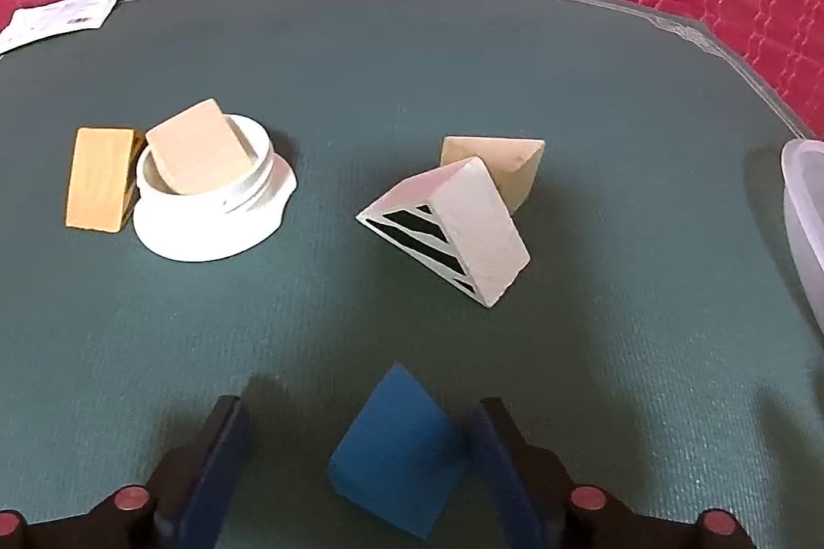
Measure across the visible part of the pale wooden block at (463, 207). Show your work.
True span ≈ 3.8 cm
Edge pixels: (425, 265), (488, 171)
Apparent span = √((488 - 425)² + (265 - 171)²) = 113 px
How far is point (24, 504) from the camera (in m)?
0.102
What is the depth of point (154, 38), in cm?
28.2
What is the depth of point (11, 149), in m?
0.207
